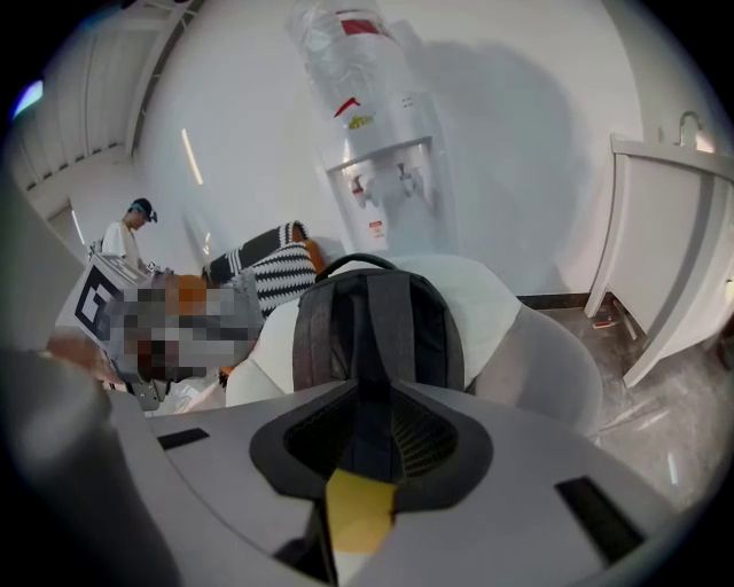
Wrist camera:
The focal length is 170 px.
distance from the spot at (393, 312) to the dark grey backpack located at (379, 327): 2.9 cm
Euclidean distance the spot at (258, 374) to the spot at (249, 359): 6.7 cm
closer: the dark grey backpack located at (379, 327) or the spot at (299, 167): the dark grey backpack located at (379, 327)
